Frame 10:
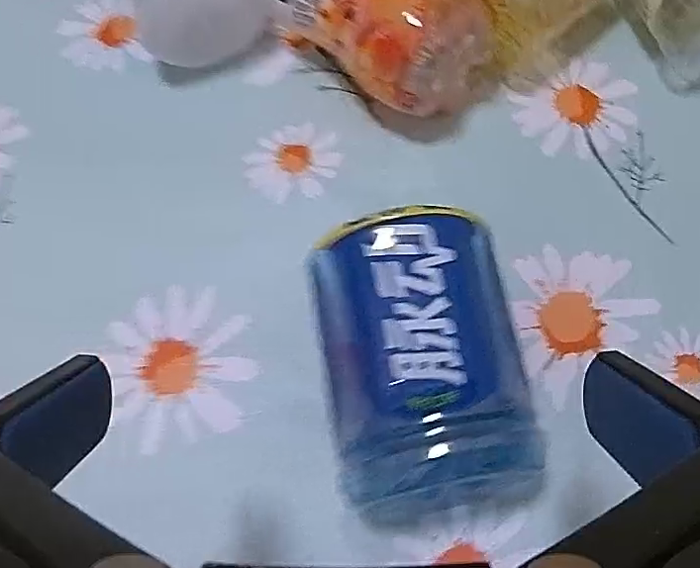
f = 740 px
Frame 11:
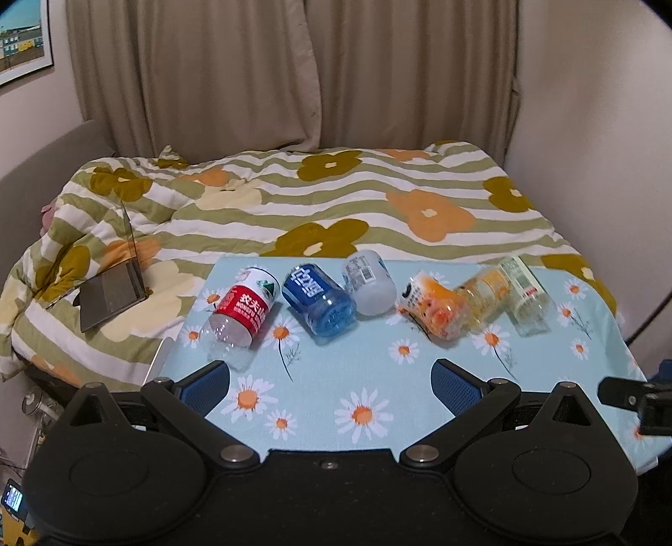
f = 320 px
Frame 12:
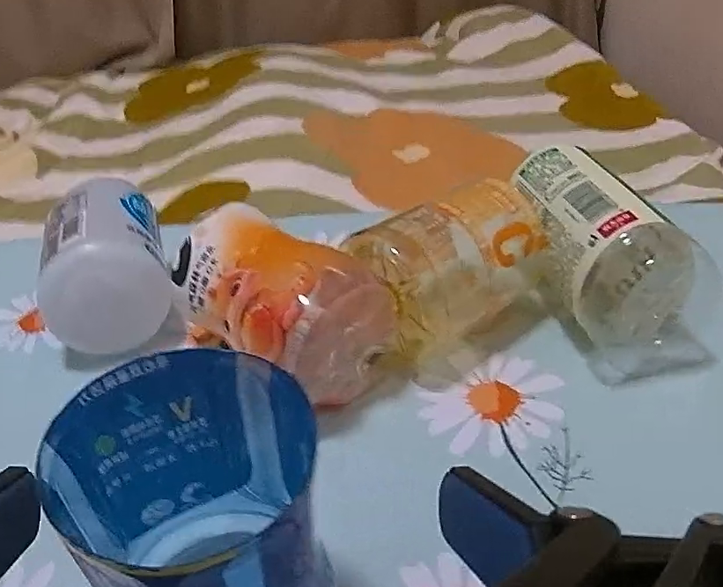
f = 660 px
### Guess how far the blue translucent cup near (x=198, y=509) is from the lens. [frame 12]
18.0 cm or so.

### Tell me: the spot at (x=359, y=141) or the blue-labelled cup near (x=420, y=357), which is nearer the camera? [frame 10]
It's the blue-labelled cup near (x=420, y=357).

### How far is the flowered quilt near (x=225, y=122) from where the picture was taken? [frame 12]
Maybe 89.8 cm.

